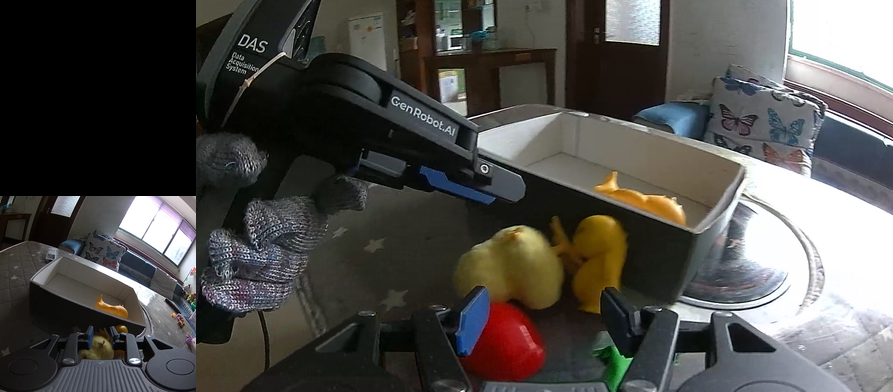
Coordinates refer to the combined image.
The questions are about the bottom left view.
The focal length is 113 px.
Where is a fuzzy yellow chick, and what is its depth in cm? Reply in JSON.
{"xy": [99, 346], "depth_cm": 17.6}
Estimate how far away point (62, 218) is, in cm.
161.9
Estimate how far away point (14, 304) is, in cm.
20.6
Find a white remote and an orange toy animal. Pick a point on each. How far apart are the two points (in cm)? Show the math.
White remote: at (51, 254), depth: about 43.9 cm
Orange toy animal: at (111, 307), depth: about 27.4 cm
Gap across the image: about 33.8 cm
Depth gap = 43.9 - 27.4 = 16.5 cm
Distance = sqrt(gap across the image^2 + depth gap^2) = sqrt(33.8^2 + 16.5^2) = 37.6 cm
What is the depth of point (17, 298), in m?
0.223
